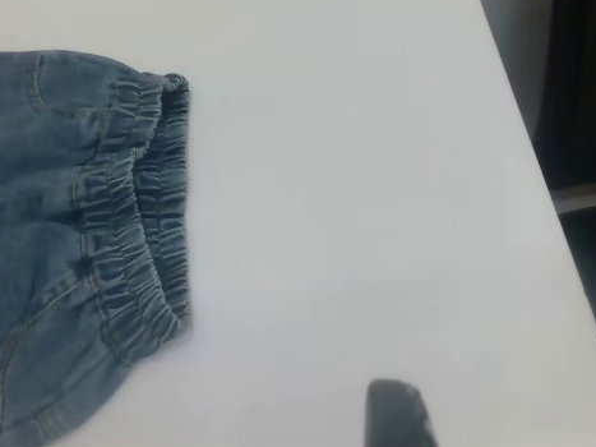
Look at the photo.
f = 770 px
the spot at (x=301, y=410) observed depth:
43.9 cm.
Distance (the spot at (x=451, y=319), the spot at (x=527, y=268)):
6.0 cm.
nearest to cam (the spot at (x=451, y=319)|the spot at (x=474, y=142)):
The spot at (x=451, y=319).
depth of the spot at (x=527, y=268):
48.3 cm.
